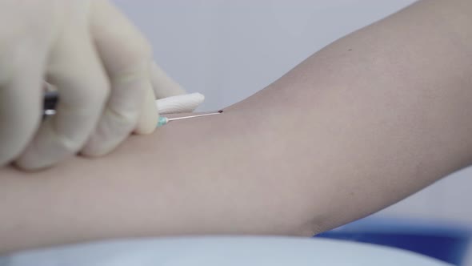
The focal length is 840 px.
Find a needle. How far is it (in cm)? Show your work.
Position in the image: (167, 119)
Edge pixels: (158, 122), (222, 111)
Apparent size = sqrt((222 - 158)**2 + (122 - 111)**2) = 65 px
Physical size ~ 4.1 cm
Depth = focal length * physical size / apparent size = 840 * 4.1 / 65 = 53.0 cm
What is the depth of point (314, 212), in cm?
52.4
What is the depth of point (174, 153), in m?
0.498
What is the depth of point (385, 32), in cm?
58.1
